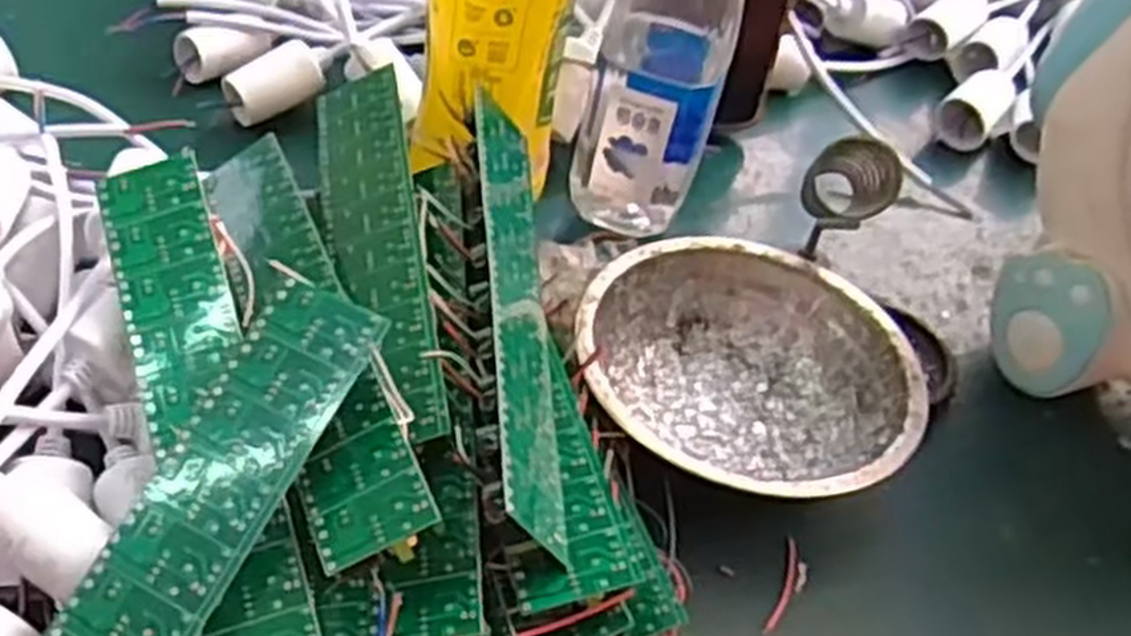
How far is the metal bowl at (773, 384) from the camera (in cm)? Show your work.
Opposite edges: (573, 320), (929, 421)
Real size ≈ 14.3 cm
Size in pixels = √((929 - 573)² + (421 - 320)²) = 370 px
Focal length ≈ 1060 px
Distance = focal length × real size / size in pixels = 1060 × 14.3 / 370 = 41.0 cm
